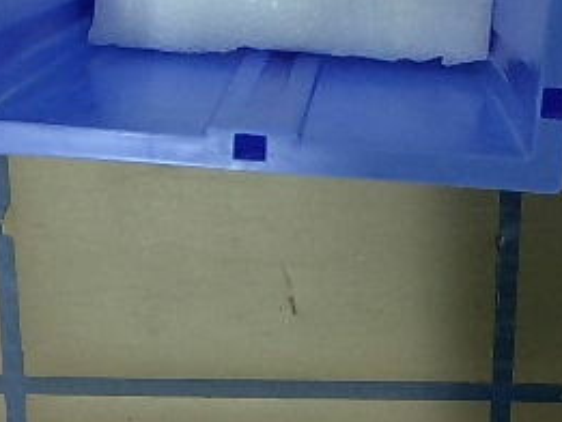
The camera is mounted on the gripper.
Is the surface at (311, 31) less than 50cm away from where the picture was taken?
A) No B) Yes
B

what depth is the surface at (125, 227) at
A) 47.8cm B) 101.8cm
A

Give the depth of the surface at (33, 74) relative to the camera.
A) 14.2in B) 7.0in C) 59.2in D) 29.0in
A

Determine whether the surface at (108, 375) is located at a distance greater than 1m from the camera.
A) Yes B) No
B

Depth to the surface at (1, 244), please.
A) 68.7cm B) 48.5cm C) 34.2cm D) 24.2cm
B

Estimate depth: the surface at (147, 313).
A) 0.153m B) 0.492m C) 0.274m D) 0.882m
B

